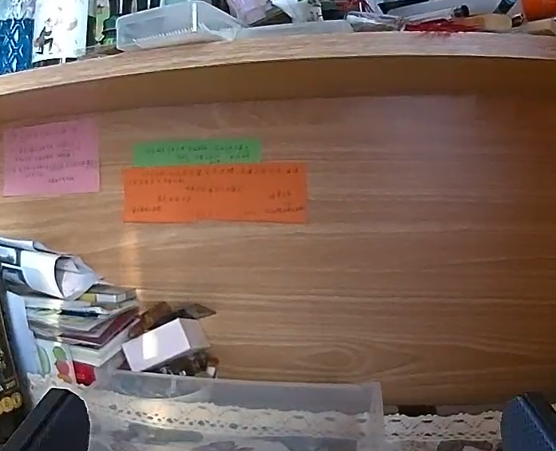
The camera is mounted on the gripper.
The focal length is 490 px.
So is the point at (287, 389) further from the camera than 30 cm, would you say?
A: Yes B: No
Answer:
A
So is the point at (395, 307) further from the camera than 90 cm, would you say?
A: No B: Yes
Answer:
A
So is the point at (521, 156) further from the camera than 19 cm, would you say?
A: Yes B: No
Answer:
A
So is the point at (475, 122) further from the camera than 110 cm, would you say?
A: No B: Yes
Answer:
A
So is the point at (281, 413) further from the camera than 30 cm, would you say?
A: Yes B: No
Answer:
A
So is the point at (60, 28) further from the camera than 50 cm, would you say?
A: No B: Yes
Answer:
A
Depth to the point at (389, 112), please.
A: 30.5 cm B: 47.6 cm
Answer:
B
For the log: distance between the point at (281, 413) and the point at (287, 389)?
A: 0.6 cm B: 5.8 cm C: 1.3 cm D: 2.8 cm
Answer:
B
